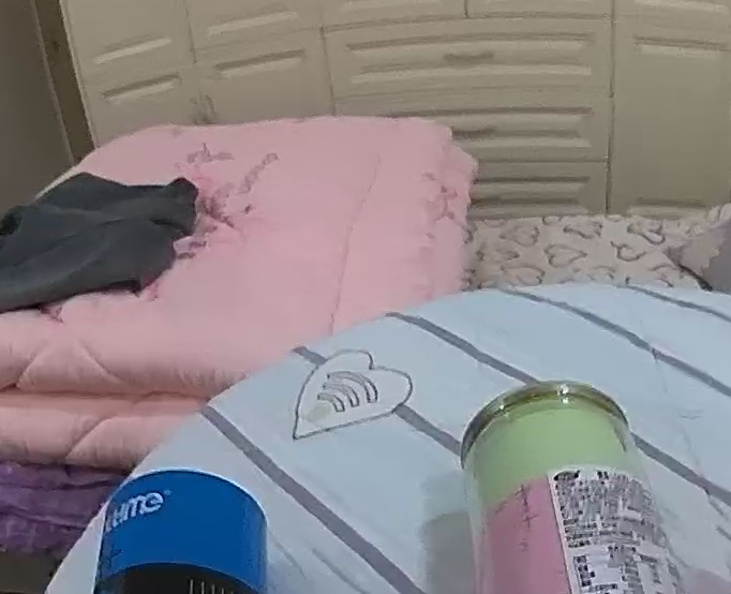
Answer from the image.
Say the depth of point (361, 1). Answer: Approx. 1.70m
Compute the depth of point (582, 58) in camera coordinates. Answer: Approx. 1.69m
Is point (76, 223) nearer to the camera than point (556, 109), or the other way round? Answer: Point (76, 223)
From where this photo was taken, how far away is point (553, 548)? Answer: Approx. 0.17m
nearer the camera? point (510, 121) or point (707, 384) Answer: Point (707, 384)
